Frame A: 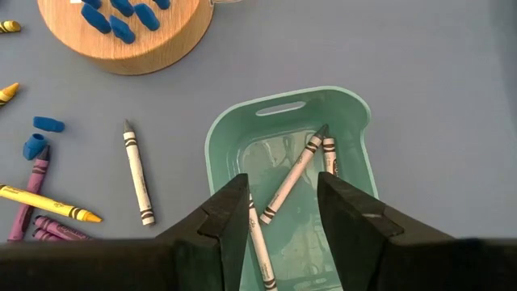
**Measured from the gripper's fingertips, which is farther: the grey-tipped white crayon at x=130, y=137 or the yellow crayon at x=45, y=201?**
the yellow crayon

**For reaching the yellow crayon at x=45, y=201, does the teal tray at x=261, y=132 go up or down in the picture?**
down

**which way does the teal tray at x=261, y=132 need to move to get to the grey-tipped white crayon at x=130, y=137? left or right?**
left

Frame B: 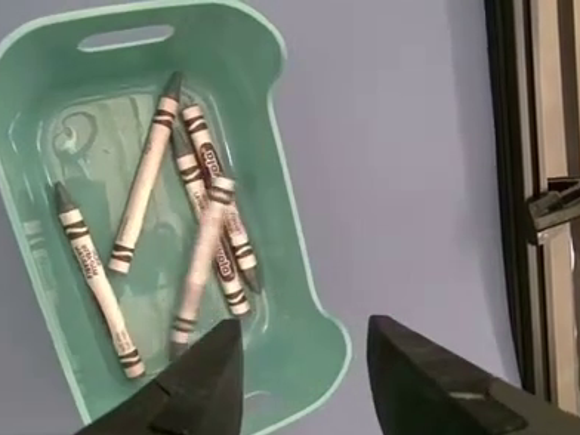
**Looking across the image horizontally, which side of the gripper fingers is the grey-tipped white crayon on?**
left

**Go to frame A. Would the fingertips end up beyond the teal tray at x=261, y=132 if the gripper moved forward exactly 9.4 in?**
yes

